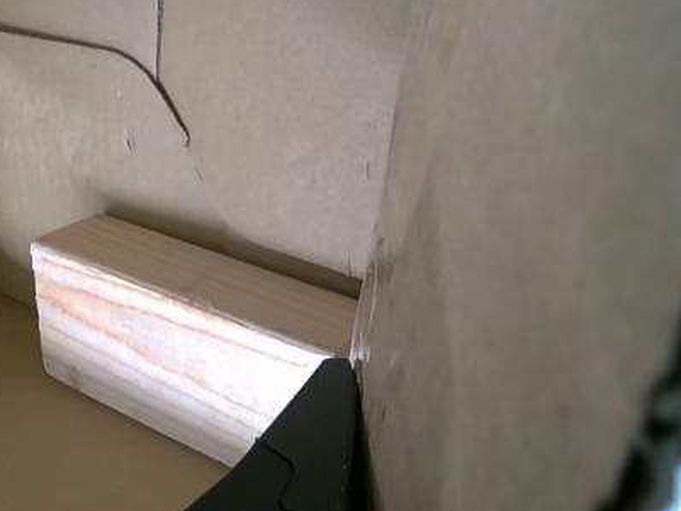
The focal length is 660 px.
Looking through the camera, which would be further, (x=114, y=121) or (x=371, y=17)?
(x=114, y=121)

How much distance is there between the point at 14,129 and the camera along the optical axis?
277 mm

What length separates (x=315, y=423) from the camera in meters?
0.08

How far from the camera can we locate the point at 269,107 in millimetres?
230

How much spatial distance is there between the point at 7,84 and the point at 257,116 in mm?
115

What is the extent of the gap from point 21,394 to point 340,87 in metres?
0.17

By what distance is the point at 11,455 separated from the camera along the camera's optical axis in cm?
23.3

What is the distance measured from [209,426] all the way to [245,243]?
0.227 ft

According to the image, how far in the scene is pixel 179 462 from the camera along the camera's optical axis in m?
0.25

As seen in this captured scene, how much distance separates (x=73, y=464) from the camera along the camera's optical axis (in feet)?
0.77

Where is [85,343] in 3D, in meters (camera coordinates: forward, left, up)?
(0.251, 0.098, -0.034)

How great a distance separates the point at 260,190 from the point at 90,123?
3.01 inches

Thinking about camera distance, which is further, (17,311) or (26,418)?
(17,311)

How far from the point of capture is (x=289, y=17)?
21.4 cm

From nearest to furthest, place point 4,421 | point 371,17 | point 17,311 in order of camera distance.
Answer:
point 371,17 → point 4,421 → point 17,311

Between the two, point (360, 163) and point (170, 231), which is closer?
point (360, 163)

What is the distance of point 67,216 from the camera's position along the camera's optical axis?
11.18 inches

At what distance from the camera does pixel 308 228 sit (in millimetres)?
242

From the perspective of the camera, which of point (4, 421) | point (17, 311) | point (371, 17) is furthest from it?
point (17, 311)

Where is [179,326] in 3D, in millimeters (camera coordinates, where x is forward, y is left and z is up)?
(228, 55, -25)

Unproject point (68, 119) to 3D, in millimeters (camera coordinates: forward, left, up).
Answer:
(264, 109, 54)

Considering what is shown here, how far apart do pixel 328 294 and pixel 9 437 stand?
0.13 meters

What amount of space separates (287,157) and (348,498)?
0.18m
